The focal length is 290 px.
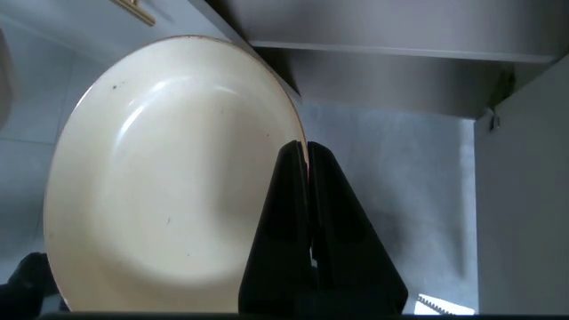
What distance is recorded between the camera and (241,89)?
15.7cm

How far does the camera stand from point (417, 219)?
2.305 feet

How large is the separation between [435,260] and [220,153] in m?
0.694

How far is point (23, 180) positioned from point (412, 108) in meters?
0.794

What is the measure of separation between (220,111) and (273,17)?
31.5 cm

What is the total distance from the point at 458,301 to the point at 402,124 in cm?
42.9

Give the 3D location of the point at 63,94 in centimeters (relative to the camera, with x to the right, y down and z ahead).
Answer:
(-46.7, -13.9, 61.7)

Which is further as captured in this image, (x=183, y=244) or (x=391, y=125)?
(x=391, y=125)

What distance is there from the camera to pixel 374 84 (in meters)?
0.611

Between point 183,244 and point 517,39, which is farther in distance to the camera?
point 517,39

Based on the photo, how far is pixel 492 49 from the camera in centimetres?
31.9

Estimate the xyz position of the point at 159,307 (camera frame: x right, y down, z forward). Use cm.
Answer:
(-6.3, 7.5, 14.9)

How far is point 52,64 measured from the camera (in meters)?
0.589

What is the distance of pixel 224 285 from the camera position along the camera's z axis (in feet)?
0.491

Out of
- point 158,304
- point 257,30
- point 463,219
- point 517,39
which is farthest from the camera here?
point 463,219

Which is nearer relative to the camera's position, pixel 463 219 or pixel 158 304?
pixel 158 304

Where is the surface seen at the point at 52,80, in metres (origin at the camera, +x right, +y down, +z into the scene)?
(-0.472, -0.163, 0.594)

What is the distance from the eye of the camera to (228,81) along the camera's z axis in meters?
0.159

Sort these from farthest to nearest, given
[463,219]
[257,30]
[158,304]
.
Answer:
[463,219], [257,30], [158,304]

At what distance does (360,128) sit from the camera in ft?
2.493

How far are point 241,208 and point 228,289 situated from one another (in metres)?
0.041

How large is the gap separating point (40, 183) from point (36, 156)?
0.062 metres

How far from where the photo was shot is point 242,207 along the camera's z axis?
0.509ft
